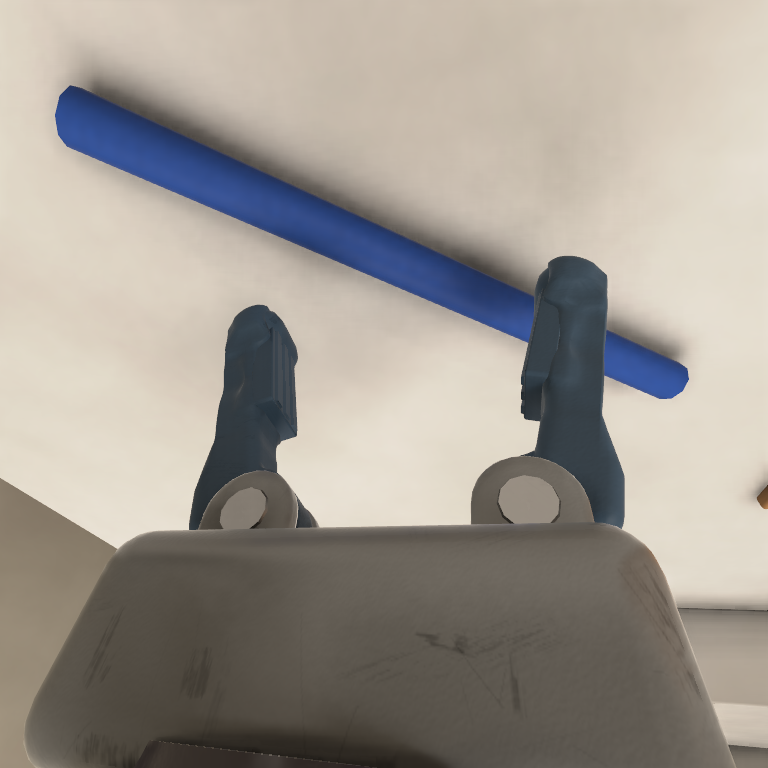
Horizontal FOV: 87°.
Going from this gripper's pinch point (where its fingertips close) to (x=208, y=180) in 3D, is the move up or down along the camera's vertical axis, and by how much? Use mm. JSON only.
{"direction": "up", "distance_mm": 36}

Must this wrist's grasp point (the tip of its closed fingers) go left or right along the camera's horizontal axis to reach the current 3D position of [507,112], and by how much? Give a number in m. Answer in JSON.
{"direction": "right", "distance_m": 0.027}

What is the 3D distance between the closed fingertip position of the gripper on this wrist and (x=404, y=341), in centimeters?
4.9

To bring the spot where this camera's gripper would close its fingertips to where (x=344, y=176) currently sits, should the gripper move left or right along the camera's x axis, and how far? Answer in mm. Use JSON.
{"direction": "left", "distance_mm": 18}

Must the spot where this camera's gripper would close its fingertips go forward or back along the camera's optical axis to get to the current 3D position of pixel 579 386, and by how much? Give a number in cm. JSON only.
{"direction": "back", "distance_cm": 4.3}

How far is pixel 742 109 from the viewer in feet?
0.34

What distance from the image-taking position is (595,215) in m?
0.13

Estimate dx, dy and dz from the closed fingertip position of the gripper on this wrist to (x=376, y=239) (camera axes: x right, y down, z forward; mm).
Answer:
(-9, -23, 4)

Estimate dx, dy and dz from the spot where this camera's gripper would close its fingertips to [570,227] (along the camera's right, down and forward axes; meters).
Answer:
(0.054, -0.029, 0.009)

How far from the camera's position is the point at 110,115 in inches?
4.24

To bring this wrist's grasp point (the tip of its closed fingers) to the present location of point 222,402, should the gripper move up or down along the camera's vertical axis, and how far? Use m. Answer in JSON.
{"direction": "down", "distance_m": 0.026}

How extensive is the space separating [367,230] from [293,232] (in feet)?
0.07

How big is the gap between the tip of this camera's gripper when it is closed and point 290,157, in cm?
5.8

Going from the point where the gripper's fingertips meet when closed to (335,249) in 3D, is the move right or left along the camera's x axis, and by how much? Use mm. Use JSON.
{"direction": "left", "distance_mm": 21}

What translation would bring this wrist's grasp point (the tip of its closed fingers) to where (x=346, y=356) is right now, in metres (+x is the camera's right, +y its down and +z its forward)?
(-0.023, 0.009, 0.058)

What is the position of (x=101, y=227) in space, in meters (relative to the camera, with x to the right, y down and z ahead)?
(-0.101, -0.056, 0.144)

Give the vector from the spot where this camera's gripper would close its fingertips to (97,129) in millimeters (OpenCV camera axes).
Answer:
(-82, -46, -13)

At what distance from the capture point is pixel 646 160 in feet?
0.38

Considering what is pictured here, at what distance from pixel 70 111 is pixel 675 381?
0.21 meters
